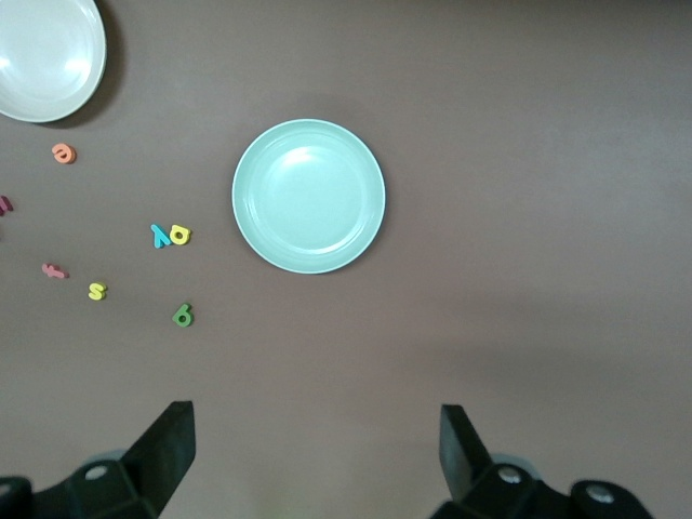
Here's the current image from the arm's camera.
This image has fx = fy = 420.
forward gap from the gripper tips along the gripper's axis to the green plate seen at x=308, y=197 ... 411 millimeters
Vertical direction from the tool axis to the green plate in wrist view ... Up
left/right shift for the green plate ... Left 39 millimeters
